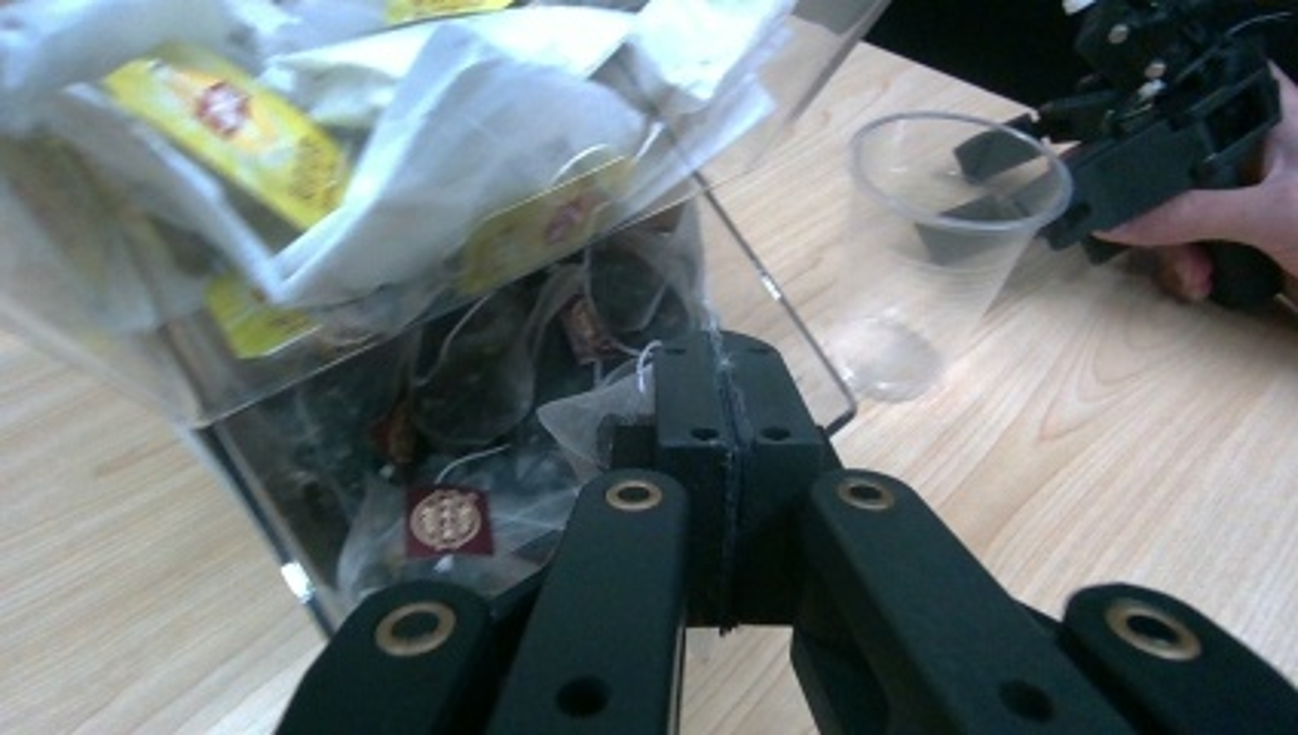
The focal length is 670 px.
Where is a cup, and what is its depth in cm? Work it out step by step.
Location: (962, 185)
Opposite edges: (935, 384), (967, 117)
Size in the image = √((967 - 935)² + (384 - 117)²) = 269 px
Physical size ≈ 10.1 cm
Distance from the camera = focal length · physical size / size in the image = 670 · 10.1 / 269 = 25.2 cm
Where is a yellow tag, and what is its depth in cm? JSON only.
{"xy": [283, 179], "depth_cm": 8.8}
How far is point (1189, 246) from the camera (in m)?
0.28
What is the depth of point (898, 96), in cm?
43.7
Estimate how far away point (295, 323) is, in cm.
10.9
